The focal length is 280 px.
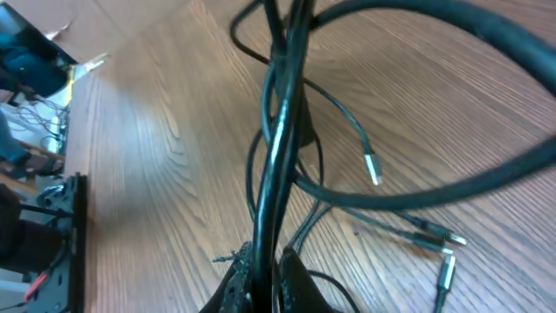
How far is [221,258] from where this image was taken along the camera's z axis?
0.340 meters

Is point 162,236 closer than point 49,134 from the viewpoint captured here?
Yes

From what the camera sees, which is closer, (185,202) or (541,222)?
(541,222)

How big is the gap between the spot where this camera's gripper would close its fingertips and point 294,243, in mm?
235

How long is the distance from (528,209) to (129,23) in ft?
2.971

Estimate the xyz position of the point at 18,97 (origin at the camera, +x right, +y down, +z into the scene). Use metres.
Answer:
(-2.689, -0.600, 2.922)

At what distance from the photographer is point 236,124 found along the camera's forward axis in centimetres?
45.1

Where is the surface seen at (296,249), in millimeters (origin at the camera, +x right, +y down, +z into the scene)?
(23, 105, 315)

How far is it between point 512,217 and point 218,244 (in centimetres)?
31.1

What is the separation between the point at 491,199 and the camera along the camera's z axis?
0.270 m

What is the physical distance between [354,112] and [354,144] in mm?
51

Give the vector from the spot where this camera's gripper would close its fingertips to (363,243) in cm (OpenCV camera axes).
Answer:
(9.2, 5.6, 19.8)

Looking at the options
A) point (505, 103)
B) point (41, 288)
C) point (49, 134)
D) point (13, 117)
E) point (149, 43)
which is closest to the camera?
point (505, 103)

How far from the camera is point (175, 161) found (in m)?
0.461

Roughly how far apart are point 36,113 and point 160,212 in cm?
313.4

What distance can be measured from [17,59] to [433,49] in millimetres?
3688

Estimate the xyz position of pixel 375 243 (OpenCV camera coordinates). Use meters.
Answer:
(0.103, 0.090, 0.288)

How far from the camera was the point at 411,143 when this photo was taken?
329 mm

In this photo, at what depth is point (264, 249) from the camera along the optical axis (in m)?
0.077

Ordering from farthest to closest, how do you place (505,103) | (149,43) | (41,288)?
(149,43) → (41,288) → (505,103)

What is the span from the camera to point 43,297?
0.380 meters

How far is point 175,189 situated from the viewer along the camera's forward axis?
1.409 ft

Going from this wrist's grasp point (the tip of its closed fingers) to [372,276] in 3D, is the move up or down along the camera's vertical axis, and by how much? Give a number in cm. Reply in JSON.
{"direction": "down", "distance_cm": 8.4}

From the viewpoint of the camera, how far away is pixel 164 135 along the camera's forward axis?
1.667 ft

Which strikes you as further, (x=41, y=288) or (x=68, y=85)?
(x=68, y=85)

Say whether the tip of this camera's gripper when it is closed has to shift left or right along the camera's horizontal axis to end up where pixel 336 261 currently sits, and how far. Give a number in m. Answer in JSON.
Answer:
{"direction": "right", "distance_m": 0.064}

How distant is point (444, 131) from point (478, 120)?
0.037 meters
